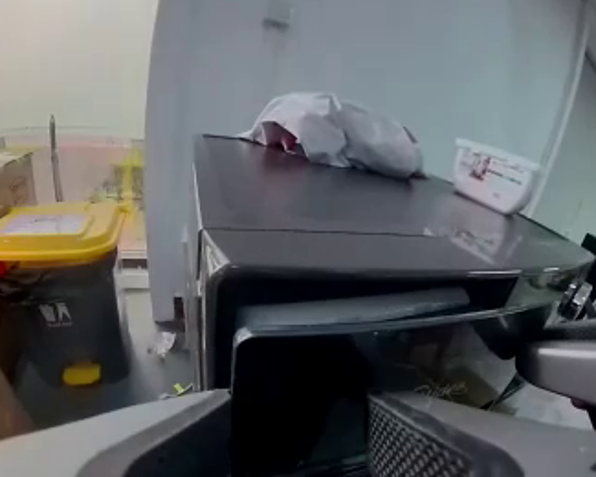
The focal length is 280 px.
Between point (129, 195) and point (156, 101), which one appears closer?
point (156, 101)

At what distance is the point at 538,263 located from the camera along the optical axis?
18.3cm

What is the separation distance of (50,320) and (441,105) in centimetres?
162.4

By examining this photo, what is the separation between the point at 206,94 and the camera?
2.671ft

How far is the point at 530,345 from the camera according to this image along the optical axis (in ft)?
0.433

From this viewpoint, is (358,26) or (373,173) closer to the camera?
(373,173)

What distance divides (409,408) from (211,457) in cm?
7.5

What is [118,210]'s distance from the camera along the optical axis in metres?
0.793

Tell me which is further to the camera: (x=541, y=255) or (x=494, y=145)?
(x=494, y=145)

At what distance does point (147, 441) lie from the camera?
6.0cm

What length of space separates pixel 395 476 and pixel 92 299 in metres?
0.806

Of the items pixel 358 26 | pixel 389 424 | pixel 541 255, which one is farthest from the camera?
pixel 358 26

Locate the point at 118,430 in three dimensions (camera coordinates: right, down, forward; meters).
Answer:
(-0.054, 0.056, 0.063)

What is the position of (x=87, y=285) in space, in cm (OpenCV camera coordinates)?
(-53.8, 11.3, 59.8)

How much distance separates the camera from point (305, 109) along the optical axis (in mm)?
377

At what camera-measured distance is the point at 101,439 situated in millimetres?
57

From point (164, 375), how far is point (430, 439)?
1.058 m

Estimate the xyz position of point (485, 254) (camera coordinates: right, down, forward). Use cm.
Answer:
(13.2, 1.0, 17.4)

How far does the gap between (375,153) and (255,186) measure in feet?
0.879

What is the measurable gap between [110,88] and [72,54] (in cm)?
22.4

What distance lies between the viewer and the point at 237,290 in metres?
0.120

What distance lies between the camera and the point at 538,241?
272mm

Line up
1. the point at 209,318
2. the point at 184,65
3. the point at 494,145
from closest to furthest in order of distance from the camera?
the point at 209,318 → the point at 184,65 → the point at 494,145
